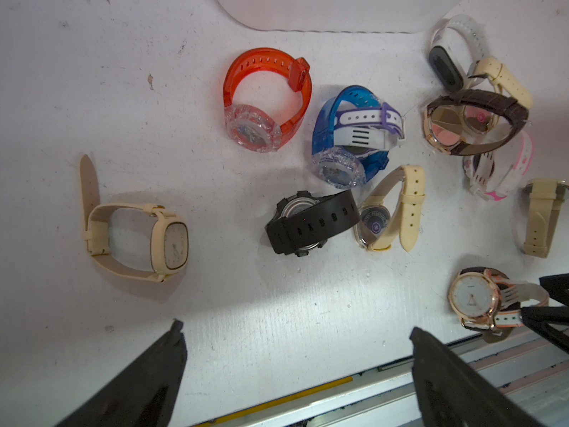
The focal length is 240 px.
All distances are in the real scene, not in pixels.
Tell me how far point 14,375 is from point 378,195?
0.269 metres

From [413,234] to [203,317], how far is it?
6.29 inches

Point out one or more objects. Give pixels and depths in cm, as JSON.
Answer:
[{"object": "black watch", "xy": [311, 221], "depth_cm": 14.0}]

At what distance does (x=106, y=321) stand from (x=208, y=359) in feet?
0.237

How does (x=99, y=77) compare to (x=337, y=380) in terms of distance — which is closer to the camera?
(x=99, y=77)

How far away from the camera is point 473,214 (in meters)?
0.232

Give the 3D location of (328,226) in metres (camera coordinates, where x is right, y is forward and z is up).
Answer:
(0.026, 0.138, -0.007)

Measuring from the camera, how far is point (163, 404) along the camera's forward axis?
85 mm

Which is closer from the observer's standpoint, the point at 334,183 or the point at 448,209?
the point at 334,183

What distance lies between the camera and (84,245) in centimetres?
16.7

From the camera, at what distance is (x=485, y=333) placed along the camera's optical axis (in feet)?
0.706

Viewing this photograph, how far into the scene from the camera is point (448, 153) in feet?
0.730

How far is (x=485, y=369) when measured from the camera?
0.222 m

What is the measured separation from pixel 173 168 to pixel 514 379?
36.6 centimetres

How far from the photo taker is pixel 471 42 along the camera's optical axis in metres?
0.237

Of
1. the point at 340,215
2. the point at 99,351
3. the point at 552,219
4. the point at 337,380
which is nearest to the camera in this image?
the point at 340,215

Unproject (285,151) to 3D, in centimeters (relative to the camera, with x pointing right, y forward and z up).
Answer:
(0.1, 19.7, 4.8)

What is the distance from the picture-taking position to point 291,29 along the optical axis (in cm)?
20.0
